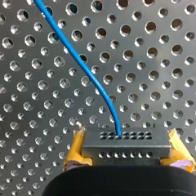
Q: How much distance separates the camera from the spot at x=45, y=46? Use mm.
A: 215 millimetres
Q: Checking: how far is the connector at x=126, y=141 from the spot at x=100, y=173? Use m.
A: 0.039 metres
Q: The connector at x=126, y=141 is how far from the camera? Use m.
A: 0.123 metres
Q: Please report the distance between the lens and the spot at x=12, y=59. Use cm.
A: 22.4 centimetres
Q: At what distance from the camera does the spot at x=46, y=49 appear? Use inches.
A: 8.6 inches
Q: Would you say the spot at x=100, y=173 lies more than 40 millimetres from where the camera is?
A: Yes
